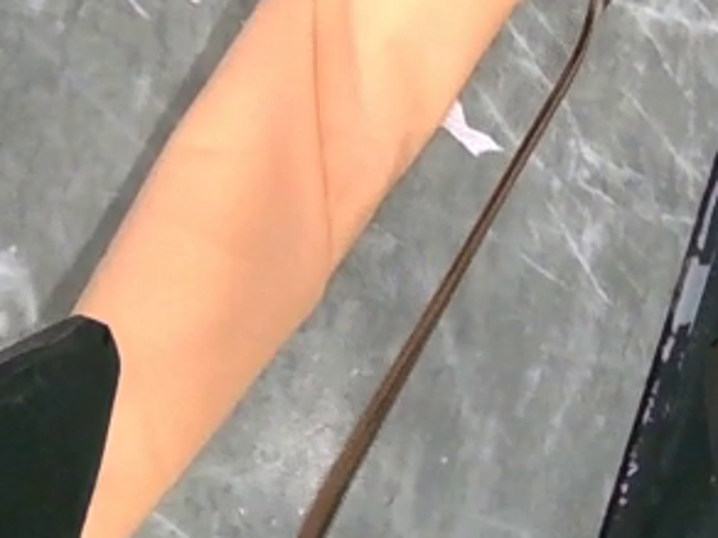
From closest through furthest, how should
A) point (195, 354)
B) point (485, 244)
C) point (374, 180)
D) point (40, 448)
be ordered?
point (40, 448)
point (195, 354)
point (374, 180)
point (485, 244)

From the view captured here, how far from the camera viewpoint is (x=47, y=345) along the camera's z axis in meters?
0.130

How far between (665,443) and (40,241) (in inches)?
10.64

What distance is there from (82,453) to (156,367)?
218 mm

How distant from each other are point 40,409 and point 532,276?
1.076 feet

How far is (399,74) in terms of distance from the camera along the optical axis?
380 mm

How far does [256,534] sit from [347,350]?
0.243 ft

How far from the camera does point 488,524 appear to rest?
1.408 ft

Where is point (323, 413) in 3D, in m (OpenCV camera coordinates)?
(-0.012, 0.054, 0.404)

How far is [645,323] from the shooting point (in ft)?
1.493

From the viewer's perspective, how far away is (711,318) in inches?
18.33

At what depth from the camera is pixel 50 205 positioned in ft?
1.210

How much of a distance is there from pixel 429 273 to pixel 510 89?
0.084m

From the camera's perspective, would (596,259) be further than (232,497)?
Yes

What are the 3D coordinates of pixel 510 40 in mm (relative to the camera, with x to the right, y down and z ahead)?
(63, -94, 430)

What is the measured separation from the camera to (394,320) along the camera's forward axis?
0.414 metres

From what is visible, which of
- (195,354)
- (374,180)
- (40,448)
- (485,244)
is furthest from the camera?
(485,244)

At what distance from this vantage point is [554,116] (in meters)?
0.439

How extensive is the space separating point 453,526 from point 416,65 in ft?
0.595

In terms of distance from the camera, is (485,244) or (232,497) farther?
(485,244)

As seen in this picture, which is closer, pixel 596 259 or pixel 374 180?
pixel 374 180

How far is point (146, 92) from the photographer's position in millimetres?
380

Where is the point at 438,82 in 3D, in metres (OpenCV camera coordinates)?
(0.030, -0.069, 0.388)
